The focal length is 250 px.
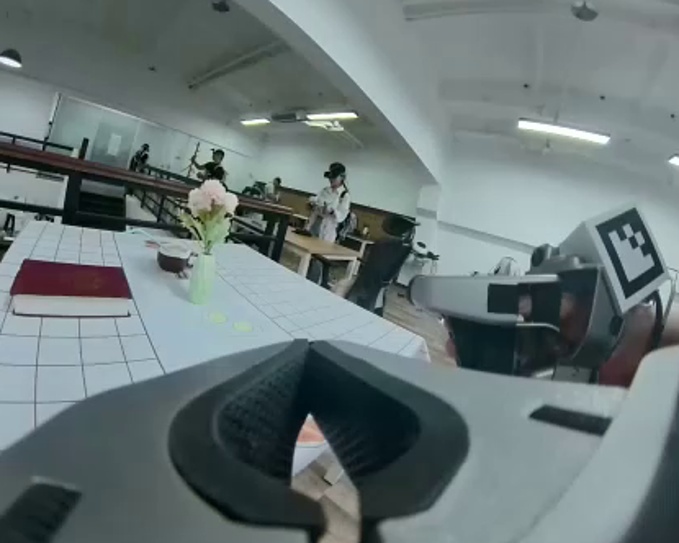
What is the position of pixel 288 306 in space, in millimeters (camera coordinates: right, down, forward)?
(-150, 108, 736)

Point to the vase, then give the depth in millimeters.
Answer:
(200, 278), 535 millimeters

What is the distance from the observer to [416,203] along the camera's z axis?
4655 mm

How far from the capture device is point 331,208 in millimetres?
2761

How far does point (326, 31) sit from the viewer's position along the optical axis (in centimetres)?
123.4

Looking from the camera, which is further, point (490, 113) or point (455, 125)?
point (455, 125)

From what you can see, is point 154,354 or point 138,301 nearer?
point 154,354

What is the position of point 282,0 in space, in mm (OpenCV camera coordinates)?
(-295, -1568, 887)

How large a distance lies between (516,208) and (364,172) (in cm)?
305.1

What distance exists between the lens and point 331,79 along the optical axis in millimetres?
1653

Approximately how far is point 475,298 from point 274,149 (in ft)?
20.08

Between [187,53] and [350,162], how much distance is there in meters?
4.02

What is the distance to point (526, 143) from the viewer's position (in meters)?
3.57

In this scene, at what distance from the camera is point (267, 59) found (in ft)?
10.02

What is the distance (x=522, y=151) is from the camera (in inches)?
145.50

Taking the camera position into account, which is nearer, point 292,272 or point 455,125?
point 292,272

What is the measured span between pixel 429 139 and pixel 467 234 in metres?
1.92

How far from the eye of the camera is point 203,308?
550 mm
